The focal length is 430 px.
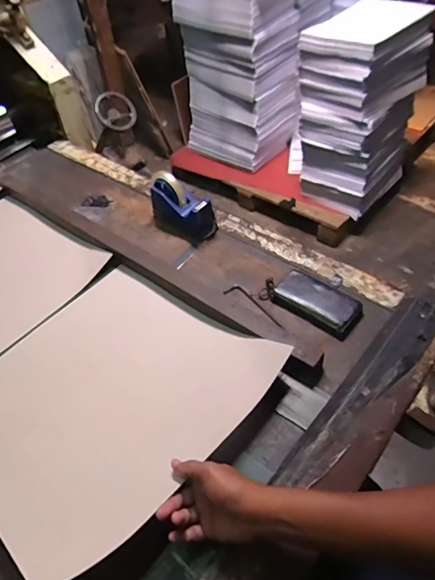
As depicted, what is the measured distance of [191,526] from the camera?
1.762 feet

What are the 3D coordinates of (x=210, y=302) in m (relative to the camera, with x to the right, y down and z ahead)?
(-0.014, 0.022, 0.798)

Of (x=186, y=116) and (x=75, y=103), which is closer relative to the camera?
(x=75, y=103)

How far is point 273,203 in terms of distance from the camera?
2.238 meters

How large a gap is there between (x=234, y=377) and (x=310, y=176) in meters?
1.630

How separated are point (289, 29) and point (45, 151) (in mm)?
1527

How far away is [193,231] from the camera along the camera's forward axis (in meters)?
0.985

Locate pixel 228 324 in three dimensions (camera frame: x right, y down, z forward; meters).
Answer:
(0.019, 0.062, 0.776)

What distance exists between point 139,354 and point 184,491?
28.7 centimetres

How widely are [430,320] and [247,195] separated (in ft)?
5.509

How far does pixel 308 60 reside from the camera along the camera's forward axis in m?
1.800

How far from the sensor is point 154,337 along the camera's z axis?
796 millimetres

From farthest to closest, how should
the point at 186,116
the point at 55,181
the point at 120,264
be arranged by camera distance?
the point at 186,116, the point at 55,181, the point at 120,264

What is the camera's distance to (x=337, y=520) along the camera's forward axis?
0.459 m

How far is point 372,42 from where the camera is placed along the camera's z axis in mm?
1741

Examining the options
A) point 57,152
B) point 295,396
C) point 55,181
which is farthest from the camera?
point 57,152

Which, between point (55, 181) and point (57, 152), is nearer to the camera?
point (55, 181)

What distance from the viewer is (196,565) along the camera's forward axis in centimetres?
54.5

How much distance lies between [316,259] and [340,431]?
0.387 metres

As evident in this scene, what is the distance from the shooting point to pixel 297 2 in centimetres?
217.1

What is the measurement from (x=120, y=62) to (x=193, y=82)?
1.340 ft

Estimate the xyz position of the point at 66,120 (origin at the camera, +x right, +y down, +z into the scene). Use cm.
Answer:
(-46.6, -52.0, 133.4)

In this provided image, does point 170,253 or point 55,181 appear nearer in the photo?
point 170,253
